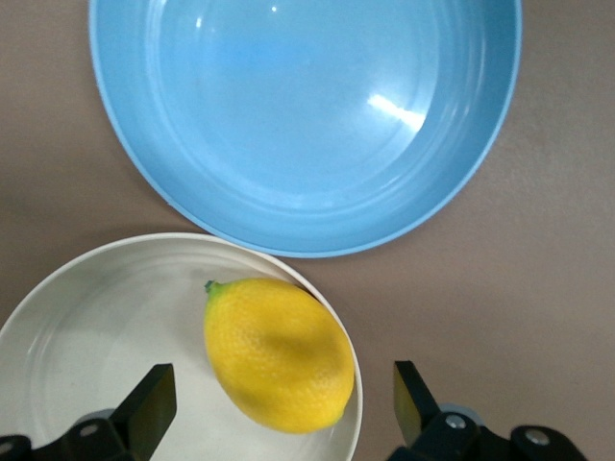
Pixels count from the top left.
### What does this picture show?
A yellow lemon sits on a cream plate next to a blue dish on a brownish surface, with two dark gripper jaws at the bottom of the view.

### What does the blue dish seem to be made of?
It seems to be made of shiny plastic.

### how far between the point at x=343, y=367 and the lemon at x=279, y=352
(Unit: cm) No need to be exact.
3

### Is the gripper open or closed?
The gripper is open, with its two jaws spread apart.

